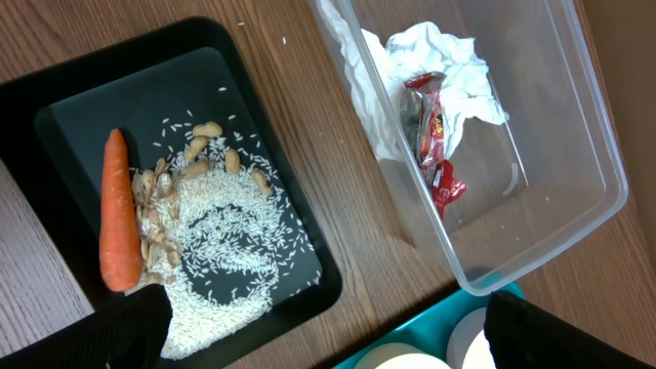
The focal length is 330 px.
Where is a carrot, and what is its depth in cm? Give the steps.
Pixel: (121, 261)
Edges: (107, 140), (124, 290)
Size in the image = √((124 - 107)² + (290 - 140)²) = 151 px
Real size ≈ 12.6 cm
Depth = focal length · real size / size in the image = 330 · 12.6 / 151 = 27.5 cm
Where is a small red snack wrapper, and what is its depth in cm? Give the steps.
Pixel: (447, 190)
Edges: (434, 180), (457, 199)
Size in the image = √((457 - 434)² + (199 - 180)²) = 30 px
Real size ≈ 2.9 cm
Depth = focal length · real size / size in the image = 330 · 2.9 / 30 = 31.9 cm
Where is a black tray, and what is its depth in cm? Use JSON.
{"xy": [53, 168], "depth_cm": 27.7}
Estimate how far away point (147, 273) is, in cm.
29.1
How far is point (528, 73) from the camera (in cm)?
33.6
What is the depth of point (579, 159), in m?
0.321
